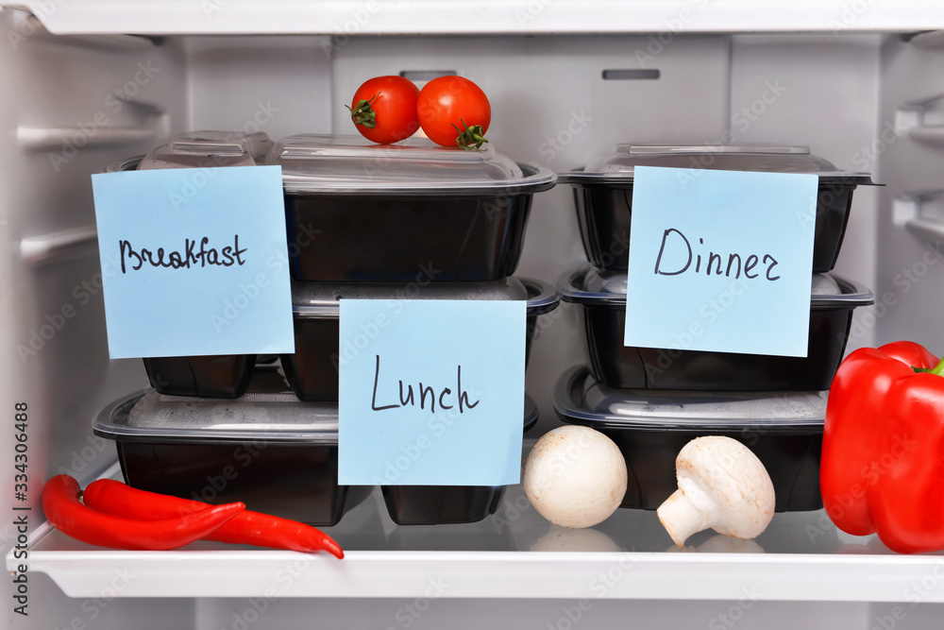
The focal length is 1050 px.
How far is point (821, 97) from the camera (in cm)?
56.1
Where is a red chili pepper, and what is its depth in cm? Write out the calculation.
Pixel: (226, 532)
Endpoints: (86, 490), (343, 551)
Span in pixels = sqrt((343 - 86)^2 + (551 - 490)^2) = 264 px
Real span ≈ 10.8 cm
Distance = focal length * real span / span in pixels = 1050 * 10.8 / 264 = 43.0 cm
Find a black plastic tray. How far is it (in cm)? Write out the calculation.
Pixel: (706, 363)
Endpoints: (587, 349), (845, 349)
Span in pixels = 845 - 587 = 258 px
Real span ≈ 11.4 cm
Distance = focal length * real span / span in pixels = 1050 * 11.4 / 258 = 46.4 cm
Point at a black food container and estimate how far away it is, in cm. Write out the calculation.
Pixel: (617, 193)
Endpoints: (575, 195), (869, 181)
Span in pixels = sqrt((869 - 575)^2 + (195 - 181)^2) = 294 px
Real span ≈ 13.1 cm
Distance = focal length * real span / span in pixels = 1050 * 13.1 / 294 = 46.8 cm
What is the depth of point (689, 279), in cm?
44.5
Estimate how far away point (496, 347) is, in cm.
44.0
